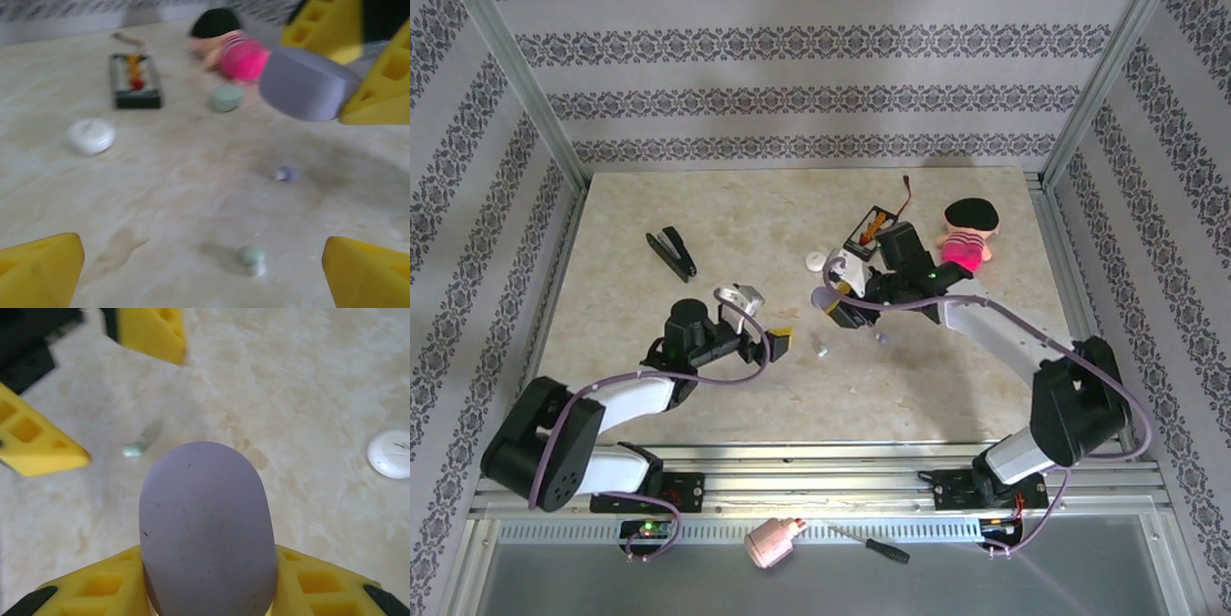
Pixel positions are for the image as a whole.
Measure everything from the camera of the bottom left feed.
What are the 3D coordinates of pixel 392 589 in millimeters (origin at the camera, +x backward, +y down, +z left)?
(-212, 106, -159)

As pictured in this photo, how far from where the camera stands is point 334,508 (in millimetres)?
240

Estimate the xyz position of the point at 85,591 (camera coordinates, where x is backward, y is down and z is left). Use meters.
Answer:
(-0.065, 0.033, 0.031)

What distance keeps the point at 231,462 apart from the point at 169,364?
0.927 ft

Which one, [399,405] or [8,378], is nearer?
[8,378]

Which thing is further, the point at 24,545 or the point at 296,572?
the point at 24,545

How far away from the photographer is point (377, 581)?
0.215m

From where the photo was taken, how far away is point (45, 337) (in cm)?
15.7

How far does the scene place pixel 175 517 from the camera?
0.074 meters

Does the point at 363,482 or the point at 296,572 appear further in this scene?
the point at 363,482

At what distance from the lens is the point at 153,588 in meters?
0.071

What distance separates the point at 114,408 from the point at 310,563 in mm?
288

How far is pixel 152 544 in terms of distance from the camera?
7.3cm

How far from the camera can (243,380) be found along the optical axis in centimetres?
30.4

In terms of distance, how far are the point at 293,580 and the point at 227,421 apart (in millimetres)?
232

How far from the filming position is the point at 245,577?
0.230 ft

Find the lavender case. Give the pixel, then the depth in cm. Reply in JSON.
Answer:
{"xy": [205, 526], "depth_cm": 7.2}

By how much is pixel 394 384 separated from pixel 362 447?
0.303 feet
